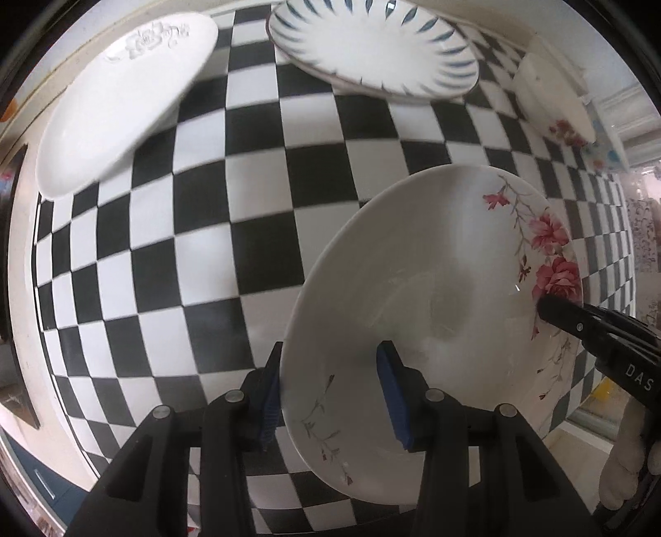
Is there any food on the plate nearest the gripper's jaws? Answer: No, that plate is empty.
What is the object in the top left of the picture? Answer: It is a white plate with a faint grey flower design near its edge.
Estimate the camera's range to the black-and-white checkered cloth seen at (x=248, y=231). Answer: 14.2cm.
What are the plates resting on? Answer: The plates are resting on a surface with a black-and-white checkered pattern.
